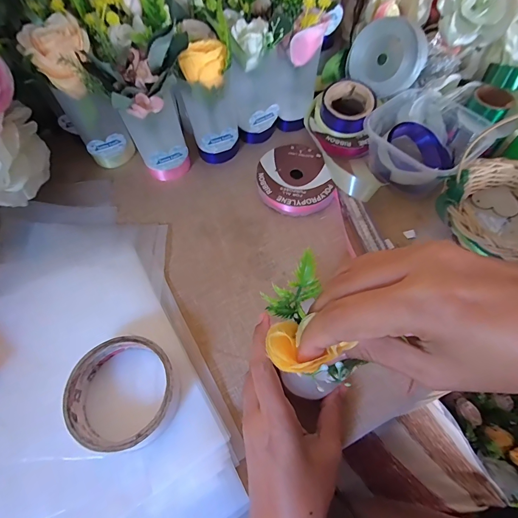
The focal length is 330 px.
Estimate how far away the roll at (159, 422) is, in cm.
27.0
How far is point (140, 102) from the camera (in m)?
0.325
